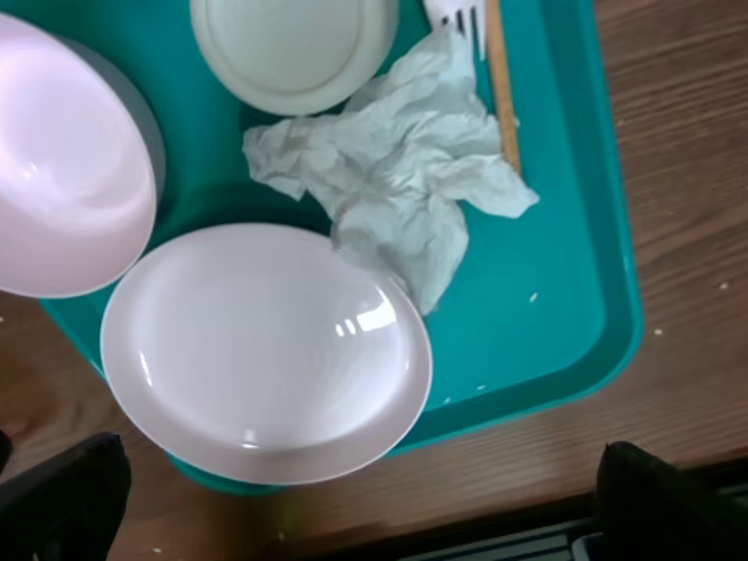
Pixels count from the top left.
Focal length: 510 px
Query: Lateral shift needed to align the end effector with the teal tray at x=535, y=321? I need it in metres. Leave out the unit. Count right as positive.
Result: 0.100
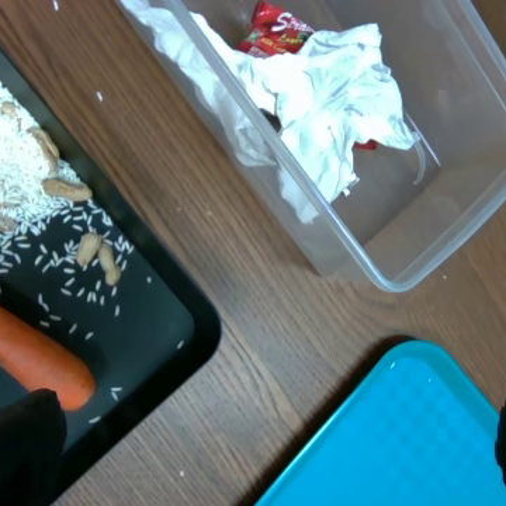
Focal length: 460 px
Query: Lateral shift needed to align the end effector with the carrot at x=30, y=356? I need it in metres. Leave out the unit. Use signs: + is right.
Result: -0.146
